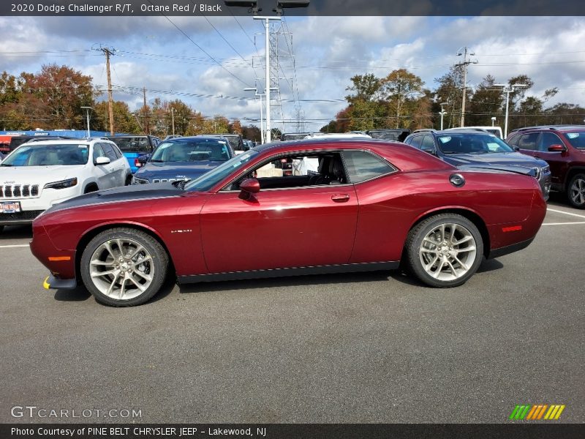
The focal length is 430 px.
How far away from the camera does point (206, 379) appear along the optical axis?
2838 millimetres

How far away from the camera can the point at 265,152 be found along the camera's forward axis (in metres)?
4.32

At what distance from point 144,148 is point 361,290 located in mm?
16481

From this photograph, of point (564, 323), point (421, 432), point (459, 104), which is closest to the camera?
point (421, 432)

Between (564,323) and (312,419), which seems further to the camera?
(564,323)

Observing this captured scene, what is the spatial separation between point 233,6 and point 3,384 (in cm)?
1374

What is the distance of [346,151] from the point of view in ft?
14.5

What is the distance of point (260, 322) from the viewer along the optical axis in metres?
3.70

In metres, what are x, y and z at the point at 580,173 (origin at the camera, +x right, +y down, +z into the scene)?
(6.53, -1.03, 9.62)

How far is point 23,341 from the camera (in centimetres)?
344

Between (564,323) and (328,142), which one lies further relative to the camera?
(328,142)

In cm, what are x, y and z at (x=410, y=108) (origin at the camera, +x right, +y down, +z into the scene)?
(1950, -1829, 7025)

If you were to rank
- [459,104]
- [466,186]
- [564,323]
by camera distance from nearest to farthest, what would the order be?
[564,323] < [466,186] < [459,104]

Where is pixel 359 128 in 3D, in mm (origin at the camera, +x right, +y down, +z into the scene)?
(10676, -14526, 67875)

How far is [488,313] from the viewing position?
12.5 feet

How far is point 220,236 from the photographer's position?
402 cm

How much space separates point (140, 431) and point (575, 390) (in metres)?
2.61

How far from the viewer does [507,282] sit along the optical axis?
4625mm

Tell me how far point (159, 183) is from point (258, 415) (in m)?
3.29

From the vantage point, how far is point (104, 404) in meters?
2.58

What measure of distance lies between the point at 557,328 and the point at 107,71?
45.2m

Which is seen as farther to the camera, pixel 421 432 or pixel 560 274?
pixel 560 274

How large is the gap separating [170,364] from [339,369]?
3.95ft
